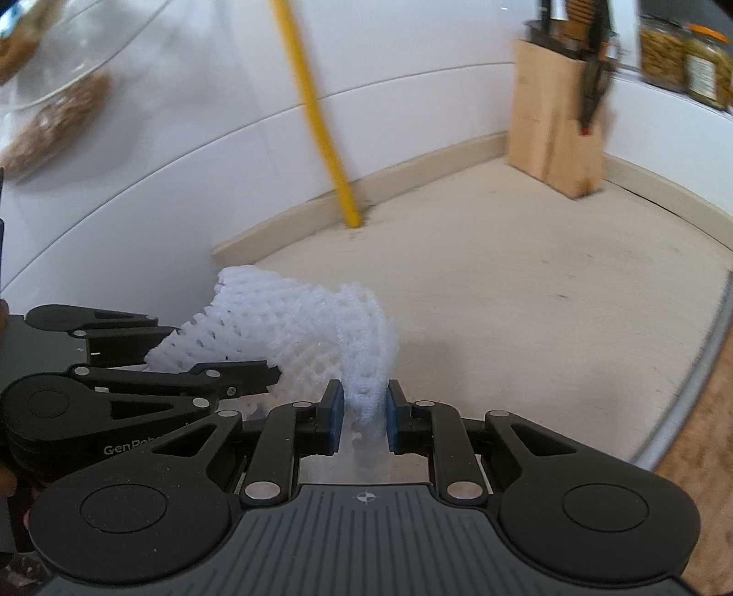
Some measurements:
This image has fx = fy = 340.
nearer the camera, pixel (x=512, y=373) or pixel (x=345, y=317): pixel (x=345, y=317)
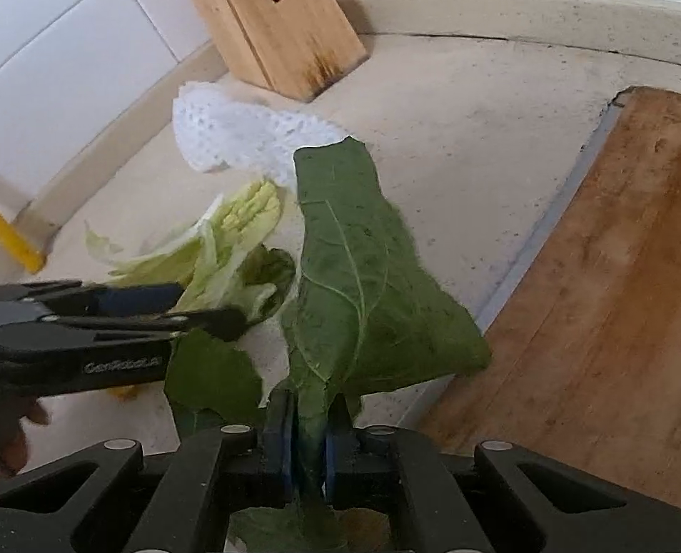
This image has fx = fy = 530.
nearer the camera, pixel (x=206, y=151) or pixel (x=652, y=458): pixel (x=652, y=458)
